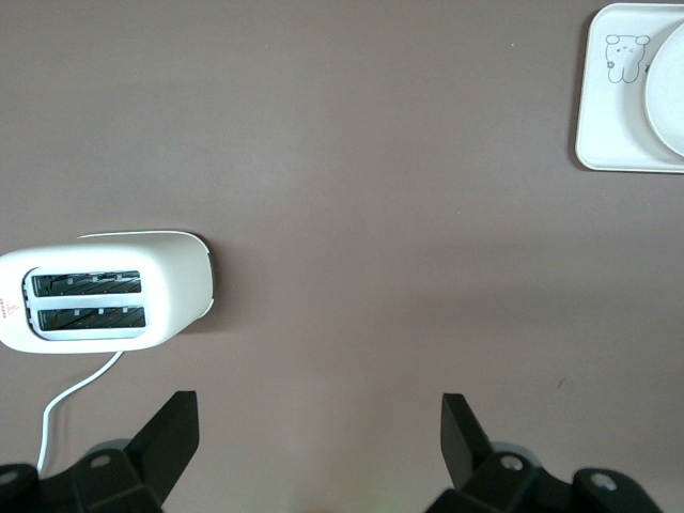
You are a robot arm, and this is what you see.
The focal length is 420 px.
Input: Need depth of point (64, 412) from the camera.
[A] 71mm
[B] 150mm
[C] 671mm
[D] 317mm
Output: C
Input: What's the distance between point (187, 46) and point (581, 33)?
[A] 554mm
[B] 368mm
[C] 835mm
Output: A
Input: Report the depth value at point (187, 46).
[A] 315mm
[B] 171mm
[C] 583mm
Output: C
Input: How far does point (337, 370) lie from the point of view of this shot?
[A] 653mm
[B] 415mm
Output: A
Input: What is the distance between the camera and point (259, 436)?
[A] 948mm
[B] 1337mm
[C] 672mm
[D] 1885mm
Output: C
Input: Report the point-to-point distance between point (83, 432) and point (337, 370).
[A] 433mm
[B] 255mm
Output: A
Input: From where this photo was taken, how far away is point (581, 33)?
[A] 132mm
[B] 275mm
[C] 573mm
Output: C
